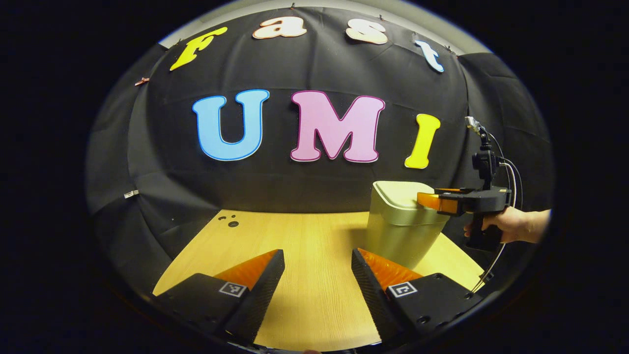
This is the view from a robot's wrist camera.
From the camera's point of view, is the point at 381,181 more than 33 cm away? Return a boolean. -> true
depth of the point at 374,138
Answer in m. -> It's 0.576 m away.
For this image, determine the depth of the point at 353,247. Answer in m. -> Approximately 0.533 m.
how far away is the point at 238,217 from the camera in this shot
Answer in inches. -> That's 28.3 in.
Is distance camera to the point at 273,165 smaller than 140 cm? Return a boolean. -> true
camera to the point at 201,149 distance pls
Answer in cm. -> The depth is 52.9 cm.
